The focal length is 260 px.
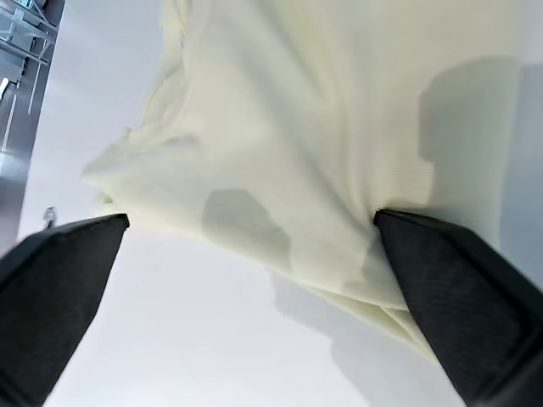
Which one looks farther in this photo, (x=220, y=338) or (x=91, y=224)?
(x=220, y=338)

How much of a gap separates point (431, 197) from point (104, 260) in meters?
0.11

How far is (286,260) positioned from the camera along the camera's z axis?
98 mm

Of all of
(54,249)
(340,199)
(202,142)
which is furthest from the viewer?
(202,142)

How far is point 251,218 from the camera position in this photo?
0.11 metres

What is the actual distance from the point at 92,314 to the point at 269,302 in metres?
0.07

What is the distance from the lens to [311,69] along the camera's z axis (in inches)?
4.07

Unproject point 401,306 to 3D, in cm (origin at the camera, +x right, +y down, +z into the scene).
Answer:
(4.0, 2.8, 7.8)

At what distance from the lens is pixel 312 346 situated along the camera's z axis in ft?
0.35

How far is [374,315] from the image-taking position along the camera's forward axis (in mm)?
82

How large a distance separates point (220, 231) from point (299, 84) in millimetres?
72

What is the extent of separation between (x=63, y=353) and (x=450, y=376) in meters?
0.10

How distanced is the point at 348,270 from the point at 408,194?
3.2 cm

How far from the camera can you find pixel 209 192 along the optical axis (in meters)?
0.13

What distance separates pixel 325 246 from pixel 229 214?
46 mm

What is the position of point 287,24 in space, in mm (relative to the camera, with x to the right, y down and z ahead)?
(7, -82, 110)

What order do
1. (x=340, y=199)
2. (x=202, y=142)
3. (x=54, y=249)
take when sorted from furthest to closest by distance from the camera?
(x=202, y=142) > (x=340, y=199) > (x=54, y=249)

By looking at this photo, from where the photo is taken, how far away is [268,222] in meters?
0.10

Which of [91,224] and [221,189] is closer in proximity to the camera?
[91,224]

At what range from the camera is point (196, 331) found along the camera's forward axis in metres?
0.15

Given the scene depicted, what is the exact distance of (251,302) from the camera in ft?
0.43

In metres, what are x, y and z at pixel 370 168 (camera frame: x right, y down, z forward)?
(0.035, -0.016, 0.091)
